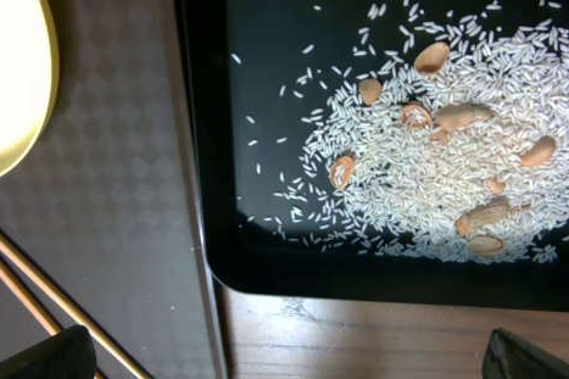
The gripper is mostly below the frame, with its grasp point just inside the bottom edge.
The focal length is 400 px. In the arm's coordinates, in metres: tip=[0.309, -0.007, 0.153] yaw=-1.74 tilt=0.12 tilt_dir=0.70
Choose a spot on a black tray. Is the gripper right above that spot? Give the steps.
Black tray: at (256, 29)
Where the gripper would land: (310, 185)
Error right in the image ~ -0.032 m
Error up in the image ~ 0.088 m
Image right, in the arm's axes = (cos(yaw), sin(yaw)) = (cos(-1.74), sin(-1.74)) = (-0.168, -0.986)
Image up, in the arm's axes = (-sin(yaw), cos(yaw)) = (0.986, -0.168)
Move = error right * image right + error up * image up = -0.032 * (-0.168, -0.986) + 0.088 * (0.986, -0.168) = (0.092, 0.017) m
Target = tip + move = (0.309, -0.007) + (0.092, 0.017) = (0.401, 0.010) m
Length of the move = sqrt(0.092**2 + 0.017**2) = 0.094 m
Lined up (within 0.02 m)? 0.094 >= 0.02, so no
